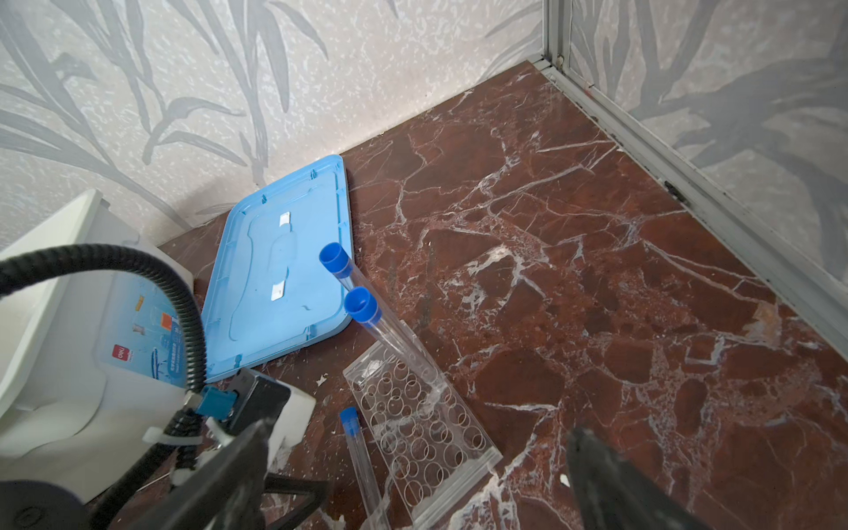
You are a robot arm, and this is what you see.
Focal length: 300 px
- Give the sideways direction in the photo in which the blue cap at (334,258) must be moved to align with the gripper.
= right
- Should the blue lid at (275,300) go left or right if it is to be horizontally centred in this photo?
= right
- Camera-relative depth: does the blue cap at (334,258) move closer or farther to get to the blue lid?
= farther
